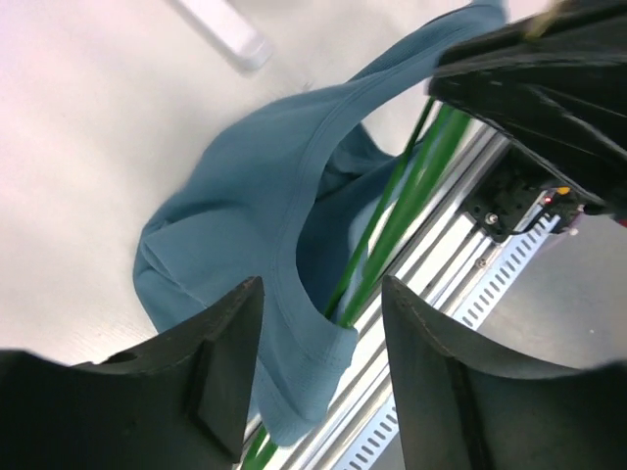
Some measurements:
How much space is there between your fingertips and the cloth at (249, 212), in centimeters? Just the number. 18.2
